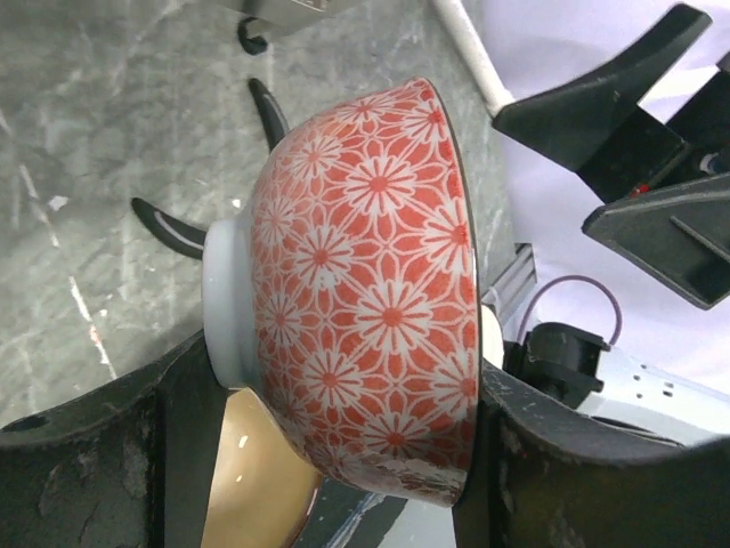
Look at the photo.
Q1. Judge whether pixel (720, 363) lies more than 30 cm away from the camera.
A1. yes

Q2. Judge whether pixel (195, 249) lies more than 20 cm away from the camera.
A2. yes

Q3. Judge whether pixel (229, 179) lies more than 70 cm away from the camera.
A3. no

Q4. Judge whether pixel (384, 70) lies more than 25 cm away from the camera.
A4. yes

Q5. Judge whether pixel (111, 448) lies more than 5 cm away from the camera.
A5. yes

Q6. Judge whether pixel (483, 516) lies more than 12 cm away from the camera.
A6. no

